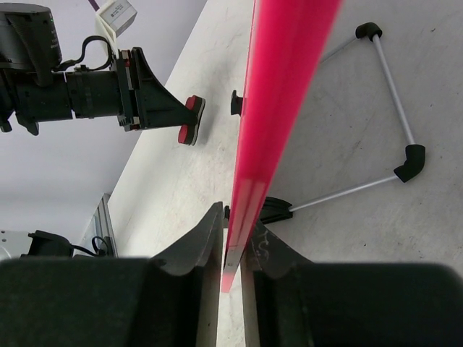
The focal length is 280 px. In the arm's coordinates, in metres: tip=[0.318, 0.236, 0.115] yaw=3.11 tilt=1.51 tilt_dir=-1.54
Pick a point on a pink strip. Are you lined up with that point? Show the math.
Pink strip: pixel (293, 28)
Where the gripper would land, going straight down: (336, 252)
Error right in the picture ≈ 0.093 m, after correcting for the viewing angle (in raw pixels, the point is left of the landing spot)
Error up in the picture ≈ -0.035 m, after correcting for the viewing angle (in raw pixels, the point is above the landing spot)
Picture right, in the arm's axes = (cos(yaw), sin(yaw)) = (cos(3.11), sin(3.11)) = (-1.000, 0.032)
Picture up, in the arm's axes = (-sin(yaw), cos(yaw)) = (-0.032, -1.000)
Move = error right · picture right + error up · picture up = 0.093 · (-1.000, 0.032) + (-0.035) · (-0.032, -1.000) = (-0.092, 0.038) m
Target = tip + move = (0.318, 0.236) + (-0.092, 0.038) = (0.226, 0.274) m
Length of the move = √((-0.092)² + 0.038²) = 0.100 m
Lined up (within 0.02 m)? 0.100 ≥ 0.02, so no
